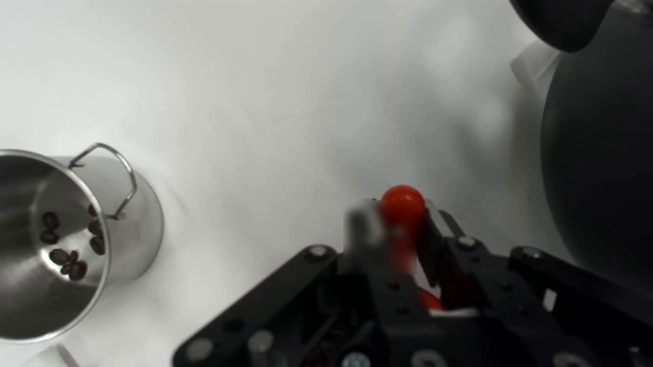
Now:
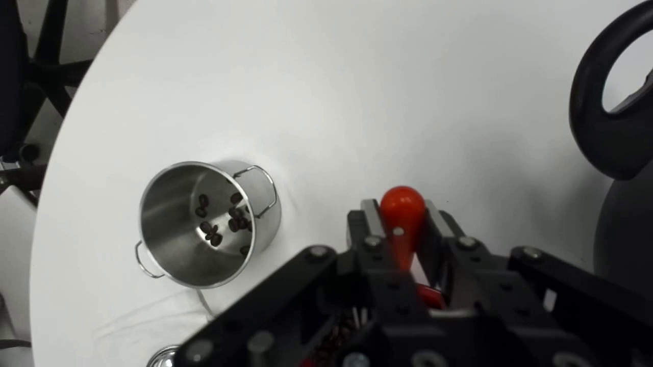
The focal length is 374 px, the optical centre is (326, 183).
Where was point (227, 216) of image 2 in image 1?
[87, 234]
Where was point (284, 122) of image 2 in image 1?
[150, 96]
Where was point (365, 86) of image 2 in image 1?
[247, 36]
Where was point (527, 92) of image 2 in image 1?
[437, 19]
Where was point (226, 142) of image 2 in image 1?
[73, 135]
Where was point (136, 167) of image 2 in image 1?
out of view
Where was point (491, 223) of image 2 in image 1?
[425, 180]
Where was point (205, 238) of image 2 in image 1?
[60, 272]
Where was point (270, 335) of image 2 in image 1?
on the gripper
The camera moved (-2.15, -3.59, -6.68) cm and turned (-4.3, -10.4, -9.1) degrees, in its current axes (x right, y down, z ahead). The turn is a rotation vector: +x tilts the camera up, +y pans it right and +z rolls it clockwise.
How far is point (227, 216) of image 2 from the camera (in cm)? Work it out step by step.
In image 1: (87, 234)
Lens distortion: small
Without the rotation = (87, 234) rotated by (4.3, 10.4, 9.1) degrees = (172, 173)
Disparity in x = 172 - 227 = -55 px
Pixels from centre = 172 - 326 = -154 px
Depth = (focal length * move right - pixels from centre * move ahead) / disparity = (374 * (-2.15) - (-154) * (-6.68)) / (-55) = (-804.1 - 1028.72) / (-55) = -1832.82 / (-55) = 33.3 cm
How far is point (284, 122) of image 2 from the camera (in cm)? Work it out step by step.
In image 1: (150, 96)
Lens distortion: small
Without the rotation = (150, 96) rotated by (4.3, 10.4, 9.1) degrees = (241, 52)
Disparity in y = 52 - 122 = -70 px
Pixels from centre = 52 - 183 = -131 px
Depth = (focal length * move down - pixels from centre * move ahead) / disparity = (374 * (-3.59) - (-131) * (-6.68)) / (-70) = (-1342.66 - 875.08) / (-70) = -2217.74 / (-70) = 31.7 cm
